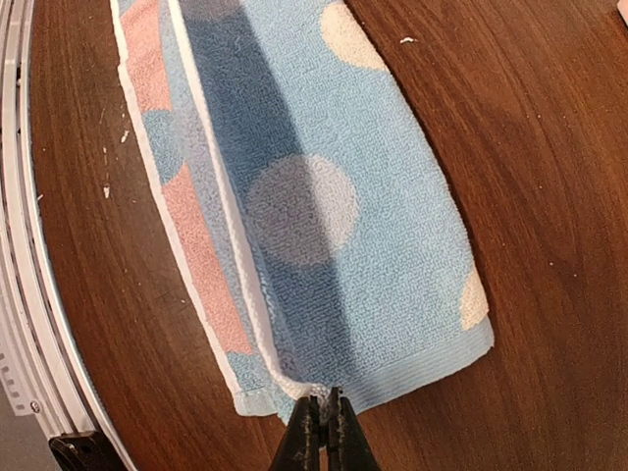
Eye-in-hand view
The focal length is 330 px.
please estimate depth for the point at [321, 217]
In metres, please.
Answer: 0.139
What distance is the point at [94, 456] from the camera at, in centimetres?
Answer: 15.5
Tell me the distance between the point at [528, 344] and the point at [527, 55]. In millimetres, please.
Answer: 147
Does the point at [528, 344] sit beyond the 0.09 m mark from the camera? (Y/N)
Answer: Y.
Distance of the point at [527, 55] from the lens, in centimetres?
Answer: 13.4
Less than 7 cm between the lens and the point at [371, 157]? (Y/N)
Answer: N.
